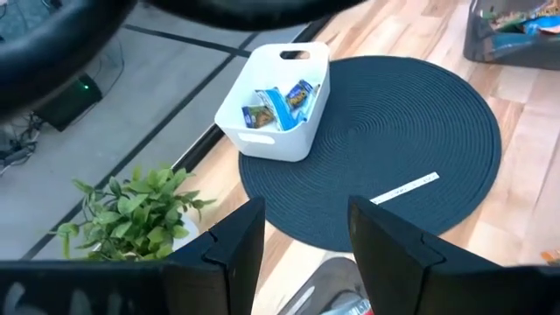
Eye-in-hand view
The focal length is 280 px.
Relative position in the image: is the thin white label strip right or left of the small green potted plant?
Right.
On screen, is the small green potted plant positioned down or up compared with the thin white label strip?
Down.
